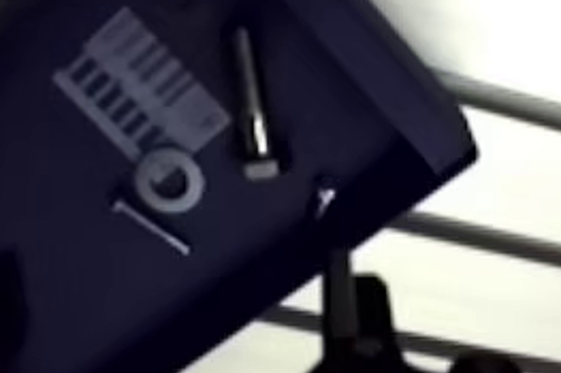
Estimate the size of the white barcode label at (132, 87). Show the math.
True span: about 5.0 cm
Edges: (86, 41), (194, 150)
Span in the image = sqrt((194 - 86)^2 + (150 - 41)^2) = 153 px
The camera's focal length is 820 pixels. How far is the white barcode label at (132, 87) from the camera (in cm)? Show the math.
Depth = focal length * true span / span in the image = 820 * 5.0 / 153 = 26.8 cm
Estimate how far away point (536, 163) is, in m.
0.270
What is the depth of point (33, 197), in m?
0.274
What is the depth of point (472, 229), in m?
0.290
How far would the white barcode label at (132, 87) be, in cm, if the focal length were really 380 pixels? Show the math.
Depth = focal length * true span / span in the image = 380 * 5.0 / 153 = 12.4 cm
